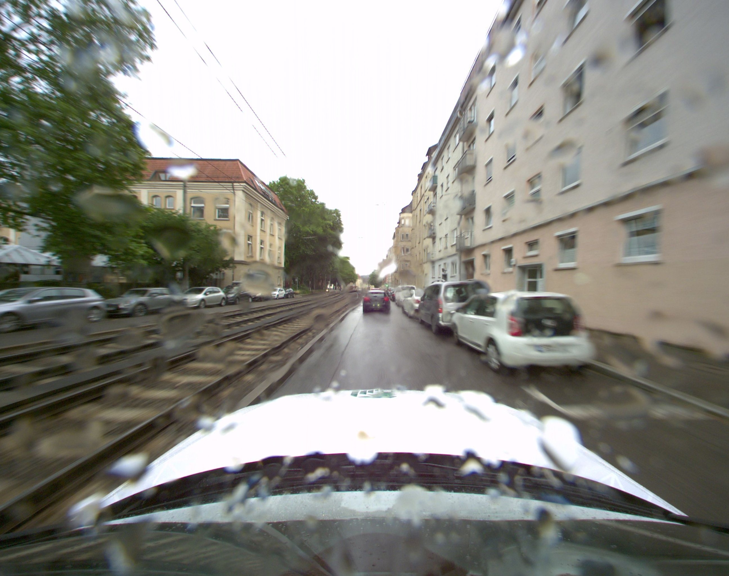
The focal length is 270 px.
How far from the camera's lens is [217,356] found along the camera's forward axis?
6.01 meters

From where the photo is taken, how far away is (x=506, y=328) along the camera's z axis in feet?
15.8

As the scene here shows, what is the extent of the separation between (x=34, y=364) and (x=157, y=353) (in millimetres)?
2007

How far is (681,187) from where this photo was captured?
6.11 metres

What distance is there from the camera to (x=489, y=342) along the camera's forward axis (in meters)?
5.18

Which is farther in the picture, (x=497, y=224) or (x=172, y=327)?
(x=497, y=224)

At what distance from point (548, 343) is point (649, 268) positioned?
4.71m

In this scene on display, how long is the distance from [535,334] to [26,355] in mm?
9706

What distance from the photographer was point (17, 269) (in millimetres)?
17702

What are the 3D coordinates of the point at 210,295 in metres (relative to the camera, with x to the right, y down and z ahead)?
(-11.35, 0.63, 19.41)

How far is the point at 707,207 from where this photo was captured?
5573 millimetres

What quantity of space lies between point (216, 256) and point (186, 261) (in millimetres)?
2592

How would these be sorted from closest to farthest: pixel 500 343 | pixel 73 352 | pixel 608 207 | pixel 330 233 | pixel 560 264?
pixel 500 343, pixel 73 352, pixel 608 207, pixel 560 264, pixel 330 233

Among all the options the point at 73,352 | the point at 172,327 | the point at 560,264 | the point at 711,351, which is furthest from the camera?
the point at 560,264

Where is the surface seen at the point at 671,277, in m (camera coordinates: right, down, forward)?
(6.92, -0.19, 6.26)

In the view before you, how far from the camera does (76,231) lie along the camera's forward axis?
14.4 meters

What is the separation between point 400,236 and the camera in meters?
63.6

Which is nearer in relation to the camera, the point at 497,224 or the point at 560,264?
the point at 560,264

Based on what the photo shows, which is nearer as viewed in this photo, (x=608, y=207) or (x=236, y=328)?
(x=608, y=207)

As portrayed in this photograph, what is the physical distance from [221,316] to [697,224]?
16328mm

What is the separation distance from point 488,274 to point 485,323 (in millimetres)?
11882

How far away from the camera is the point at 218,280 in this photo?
33.2 m

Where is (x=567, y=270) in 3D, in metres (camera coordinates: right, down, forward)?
(6.96, -0.53, 9.61)
